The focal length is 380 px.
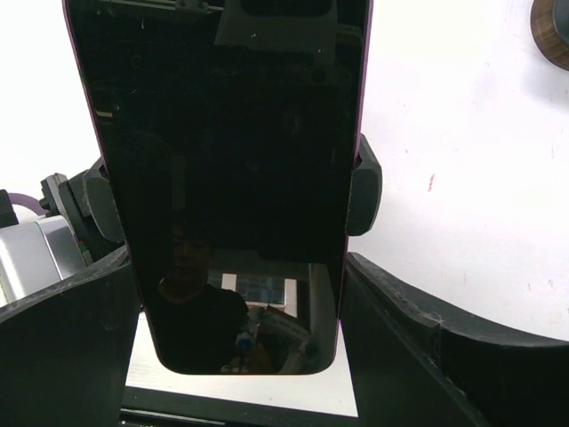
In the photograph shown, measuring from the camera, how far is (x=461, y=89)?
351 millimetres

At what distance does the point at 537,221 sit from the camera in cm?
35.8

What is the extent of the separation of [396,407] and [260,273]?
53mm

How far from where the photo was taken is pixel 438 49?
0.35 metres

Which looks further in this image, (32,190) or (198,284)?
(32,190)

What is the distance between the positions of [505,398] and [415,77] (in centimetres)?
33.4

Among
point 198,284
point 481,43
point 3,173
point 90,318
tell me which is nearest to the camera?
point 90,318

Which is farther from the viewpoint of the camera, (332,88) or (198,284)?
(198,284)

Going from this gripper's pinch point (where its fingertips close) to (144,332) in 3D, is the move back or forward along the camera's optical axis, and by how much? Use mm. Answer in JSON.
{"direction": "forward", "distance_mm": 177}

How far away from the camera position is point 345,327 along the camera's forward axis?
0.445ft

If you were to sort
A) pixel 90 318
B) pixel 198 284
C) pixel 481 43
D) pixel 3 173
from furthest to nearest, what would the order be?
pixel 481 43
pixel 3 173
pixel 198 284
pixel 90 318

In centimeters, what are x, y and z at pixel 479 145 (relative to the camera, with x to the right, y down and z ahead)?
(17.0, -6.0, 35.3)

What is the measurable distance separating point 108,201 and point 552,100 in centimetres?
39.3

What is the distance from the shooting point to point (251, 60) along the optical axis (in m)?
0.09

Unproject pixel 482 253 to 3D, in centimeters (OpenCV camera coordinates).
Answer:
(17.2, 3.5, 35.4)

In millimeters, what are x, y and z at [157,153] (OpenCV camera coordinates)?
(-34, -16, 99)

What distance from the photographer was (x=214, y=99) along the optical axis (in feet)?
0.31

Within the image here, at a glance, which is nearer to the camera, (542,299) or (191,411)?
(191,411)

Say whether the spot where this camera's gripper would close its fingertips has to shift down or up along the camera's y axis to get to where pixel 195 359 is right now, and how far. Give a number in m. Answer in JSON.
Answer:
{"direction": "down", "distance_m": 0.038}

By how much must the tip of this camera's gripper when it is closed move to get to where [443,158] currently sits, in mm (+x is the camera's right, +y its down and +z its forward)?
(155, -66, 201)

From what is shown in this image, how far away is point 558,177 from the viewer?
1.180 ft

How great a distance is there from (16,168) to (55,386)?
314mm

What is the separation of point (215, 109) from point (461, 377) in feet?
0.25

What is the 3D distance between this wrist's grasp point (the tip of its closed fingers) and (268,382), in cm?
22.9

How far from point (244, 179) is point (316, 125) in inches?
0.93

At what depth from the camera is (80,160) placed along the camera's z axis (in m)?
0.32

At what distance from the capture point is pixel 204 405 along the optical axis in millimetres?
332
